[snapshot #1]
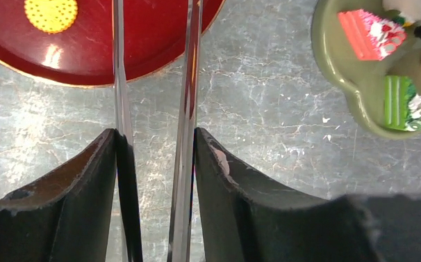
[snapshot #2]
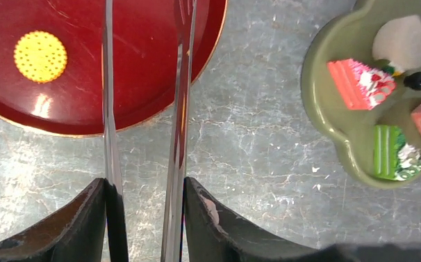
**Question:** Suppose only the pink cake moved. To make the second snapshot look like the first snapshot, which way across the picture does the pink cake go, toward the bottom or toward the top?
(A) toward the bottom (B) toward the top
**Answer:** (B)

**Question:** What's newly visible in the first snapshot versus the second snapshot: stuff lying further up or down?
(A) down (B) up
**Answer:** (A)

